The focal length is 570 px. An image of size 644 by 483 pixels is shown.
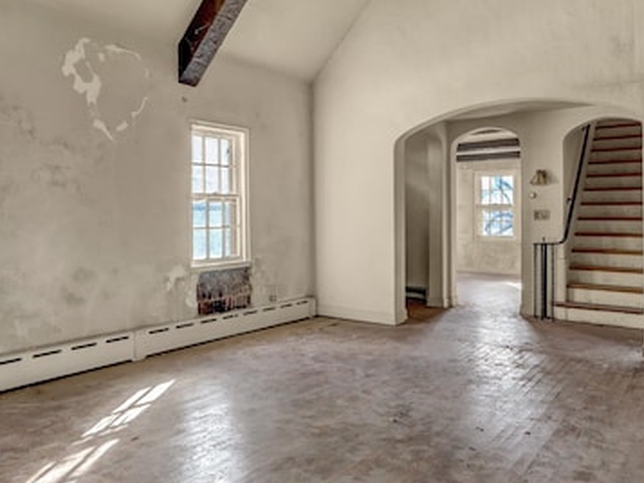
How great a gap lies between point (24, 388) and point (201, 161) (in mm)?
2906

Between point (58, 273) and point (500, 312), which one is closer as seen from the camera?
point (58, 273)

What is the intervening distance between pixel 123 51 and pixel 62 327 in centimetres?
257

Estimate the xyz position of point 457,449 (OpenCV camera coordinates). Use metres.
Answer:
(0.77, 1.20, 3.48)

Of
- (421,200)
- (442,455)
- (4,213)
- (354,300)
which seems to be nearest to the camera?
(442,455)

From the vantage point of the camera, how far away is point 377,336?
6486 millimetres

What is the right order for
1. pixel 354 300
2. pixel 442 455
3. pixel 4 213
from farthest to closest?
pixel 354 300 > pixel 4 213 > pixel 442 455

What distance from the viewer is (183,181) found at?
18.9ft

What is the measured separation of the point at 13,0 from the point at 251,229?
11.1ft

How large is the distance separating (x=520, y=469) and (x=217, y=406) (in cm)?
202

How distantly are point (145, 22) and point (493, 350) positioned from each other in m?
4.68

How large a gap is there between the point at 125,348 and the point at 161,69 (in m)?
2.74

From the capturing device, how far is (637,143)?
30.2ft

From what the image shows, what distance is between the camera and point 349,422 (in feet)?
12.7

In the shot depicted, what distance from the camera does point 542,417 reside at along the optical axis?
4.05 metres

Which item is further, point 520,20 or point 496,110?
point 496,110

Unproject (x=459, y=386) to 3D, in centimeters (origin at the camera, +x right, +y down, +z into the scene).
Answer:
(106, 114, 470)

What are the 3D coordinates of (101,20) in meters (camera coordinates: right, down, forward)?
(-2.01, -2.01, 4.90)

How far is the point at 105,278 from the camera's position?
16.5 ft

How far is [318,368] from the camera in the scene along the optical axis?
5145 millimetres

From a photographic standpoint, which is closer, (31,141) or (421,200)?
(31,141)

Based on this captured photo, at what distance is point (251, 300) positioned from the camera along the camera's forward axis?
6.67 m

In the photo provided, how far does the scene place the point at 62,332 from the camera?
15.5 feet
